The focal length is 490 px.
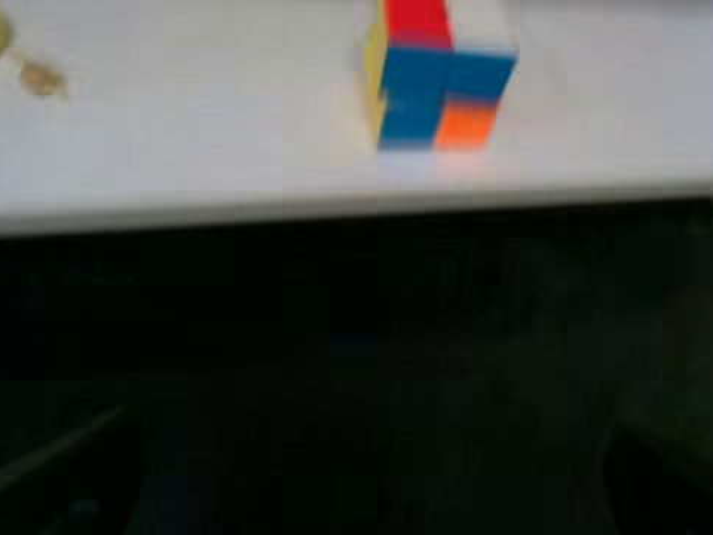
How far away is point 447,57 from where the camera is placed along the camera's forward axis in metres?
0.193

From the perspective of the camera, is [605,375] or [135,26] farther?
[605,375]

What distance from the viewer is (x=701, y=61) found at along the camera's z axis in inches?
11.73

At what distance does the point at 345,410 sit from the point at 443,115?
15.0 cm

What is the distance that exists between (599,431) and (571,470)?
0.095 ft

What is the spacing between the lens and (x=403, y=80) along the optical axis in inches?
7.84

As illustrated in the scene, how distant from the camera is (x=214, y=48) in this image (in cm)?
23.9

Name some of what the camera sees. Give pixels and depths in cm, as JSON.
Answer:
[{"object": "coloured cube", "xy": [438, 75], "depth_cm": 19.9}]

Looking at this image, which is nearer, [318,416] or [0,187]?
[0,187]

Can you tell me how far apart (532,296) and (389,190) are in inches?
5.51

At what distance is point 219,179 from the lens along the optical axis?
196mm

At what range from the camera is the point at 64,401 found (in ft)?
0.764

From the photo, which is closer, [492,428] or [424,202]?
[424,202]

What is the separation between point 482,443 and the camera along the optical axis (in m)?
0.243

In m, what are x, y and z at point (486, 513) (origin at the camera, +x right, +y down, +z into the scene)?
(0.062, 0.116, 0.226)

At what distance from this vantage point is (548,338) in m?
0.281

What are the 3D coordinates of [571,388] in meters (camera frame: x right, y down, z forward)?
(0.120, 0.068, 0.265)

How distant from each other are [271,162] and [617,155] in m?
0.170
